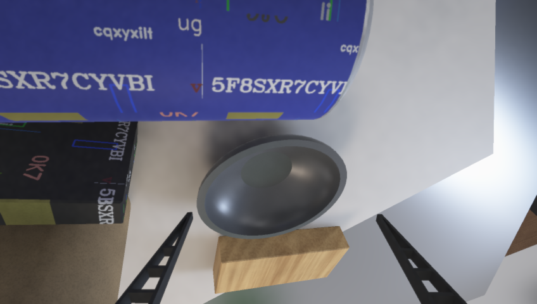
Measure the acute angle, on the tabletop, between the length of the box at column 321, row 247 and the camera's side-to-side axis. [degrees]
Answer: 12
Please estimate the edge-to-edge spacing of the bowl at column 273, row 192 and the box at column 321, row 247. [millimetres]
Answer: 35
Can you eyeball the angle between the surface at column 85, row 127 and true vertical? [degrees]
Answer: 0
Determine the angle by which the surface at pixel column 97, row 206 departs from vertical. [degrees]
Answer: 88
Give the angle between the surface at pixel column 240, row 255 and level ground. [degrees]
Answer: 90
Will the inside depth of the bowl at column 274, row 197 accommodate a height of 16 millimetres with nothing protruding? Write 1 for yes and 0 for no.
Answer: 1
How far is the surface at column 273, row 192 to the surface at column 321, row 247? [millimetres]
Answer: 87
